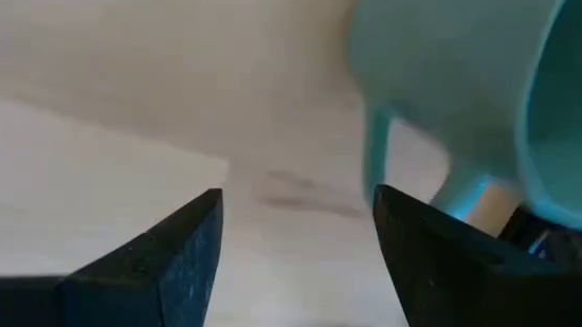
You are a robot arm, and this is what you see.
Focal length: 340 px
For the green mug seen at (479,79), what's the left/right correction for the gripper?
[a] 4.2 cm left [b] 4.2 cm right
[b] 4.2 cm right
To aim the TCP right at the green mug seen at (479,79), is that up or down in the image?
[a] down [b] up
[b] up
Depth reading at the green mug seen at (479,79)?
[a] 8.4 cm [b] 12.3 cm [c] 5.7 cm [d] 3.9 cm
[a] 8.4 cm
